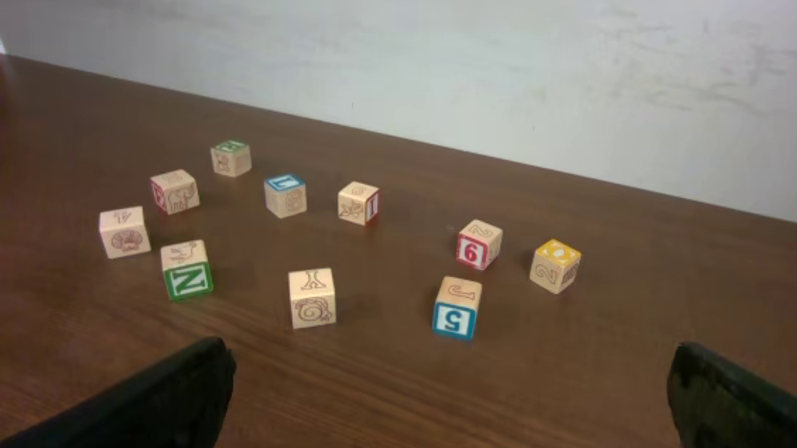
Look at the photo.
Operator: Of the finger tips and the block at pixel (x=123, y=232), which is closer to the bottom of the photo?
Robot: The finger tips.
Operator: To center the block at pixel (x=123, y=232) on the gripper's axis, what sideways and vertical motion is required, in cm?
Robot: 26.6 cm left, 11.0 cm down.
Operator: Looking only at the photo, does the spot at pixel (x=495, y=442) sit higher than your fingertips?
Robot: No.
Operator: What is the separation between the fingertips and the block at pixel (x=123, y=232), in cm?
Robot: 38.1 cm.
